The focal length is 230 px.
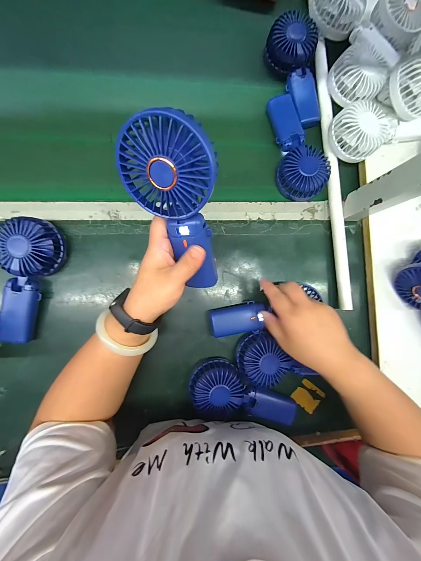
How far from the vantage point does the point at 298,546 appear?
184 millimetres

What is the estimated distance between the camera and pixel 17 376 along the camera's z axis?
1.181 feet

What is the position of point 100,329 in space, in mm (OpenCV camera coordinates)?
(-131, 58, 277)

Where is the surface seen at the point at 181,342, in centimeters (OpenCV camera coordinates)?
(-5.0, 10.6, 39.6)

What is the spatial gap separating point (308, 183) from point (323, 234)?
96 millimetres

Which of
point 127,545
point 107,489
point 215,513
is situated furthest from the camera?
point 107,489

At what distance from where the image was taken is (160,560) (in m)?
0.170

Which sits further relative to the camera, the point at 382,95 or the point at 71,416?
the point at 382,95

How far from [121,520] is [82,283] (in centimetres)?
29.7

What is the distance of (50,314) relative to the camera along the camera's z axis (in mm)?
365

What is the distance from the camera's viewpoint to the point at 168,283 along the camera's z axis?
0.791 feet

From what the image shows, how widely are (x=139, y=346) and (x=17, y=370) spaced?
0.220 metres

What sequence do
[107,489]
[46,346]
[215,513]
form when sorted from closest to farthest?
[215,513]
[107,489]
[46,346]

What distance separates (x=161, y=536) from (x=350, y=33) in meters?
0.714

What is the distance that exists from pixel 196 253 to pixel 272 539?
0.254 m

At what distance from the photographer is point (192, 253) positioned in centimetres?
25.0

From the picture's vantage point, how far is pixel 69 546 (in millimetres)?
171

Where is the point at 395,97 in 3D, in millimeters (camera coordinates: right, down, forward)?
(287, -283, 362)

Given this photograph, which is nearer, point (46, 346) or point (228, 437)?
point (228, 437)

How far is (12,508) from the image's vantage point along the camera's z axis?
0.642ft

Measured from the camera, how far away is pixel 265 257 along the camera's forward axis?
0.415 metres

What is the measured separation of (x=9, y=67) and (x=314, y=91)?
77.2cm

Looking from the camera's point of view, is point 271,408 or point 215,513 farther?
point 271,408
